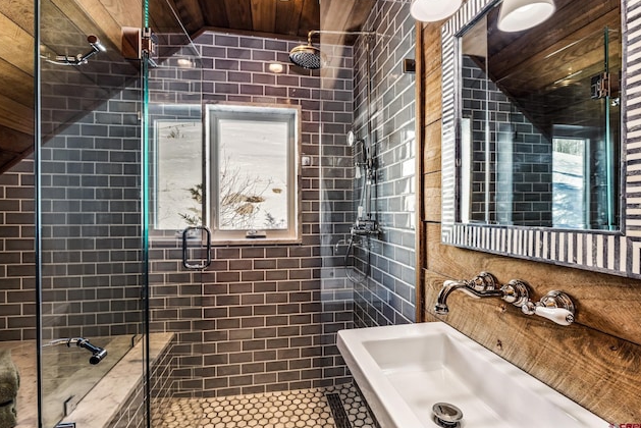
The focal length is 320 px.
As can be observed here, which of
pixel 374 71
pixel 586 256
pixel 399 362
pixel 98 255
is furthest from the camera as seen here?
pixel 374 71

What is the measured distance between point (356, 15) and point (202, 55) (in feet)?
3.85

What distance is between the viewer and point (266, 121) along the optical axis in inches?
101

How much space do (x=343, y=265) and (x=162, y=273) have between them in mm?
1145

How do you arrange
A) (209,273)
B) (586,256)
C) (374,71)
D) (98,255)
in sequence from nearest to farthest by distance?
(586,256), (98,255), (374,71), (209,273)

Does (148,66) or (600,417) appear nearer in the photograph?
(600,417)

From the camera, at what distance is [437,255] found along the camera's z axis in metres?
1.37

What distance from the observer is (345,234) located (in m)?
2.19

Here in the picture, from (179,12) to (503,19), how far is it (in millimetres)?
2072

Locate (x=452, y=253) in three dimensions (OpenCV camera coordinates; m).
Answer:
(0.52, 0.15, 1.25)

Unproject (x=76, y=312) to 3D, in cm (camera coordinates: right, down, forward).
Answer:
(-111, 45, 146)

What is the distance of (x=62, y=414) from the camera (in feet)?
4.04

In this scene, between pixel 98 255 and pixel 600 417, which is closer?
pixel 600 417

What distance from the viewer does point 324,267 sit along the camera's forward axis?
2.36 m

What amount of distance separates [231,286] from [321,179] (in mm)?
1073

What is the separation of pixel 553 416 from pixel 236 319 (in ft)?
6.99

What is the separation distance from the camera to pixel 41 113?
1206 millimetres

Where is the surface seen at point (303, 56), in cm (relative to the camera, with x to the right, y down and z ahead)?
(-12, -110, 223)

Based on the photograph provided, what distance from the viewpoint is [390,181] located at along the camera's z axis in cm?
184

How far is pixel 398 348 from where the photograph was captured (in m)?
1.15

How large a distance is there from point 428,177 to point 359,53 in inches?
43.3

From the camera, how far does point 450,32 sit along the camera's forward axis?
1.23 m
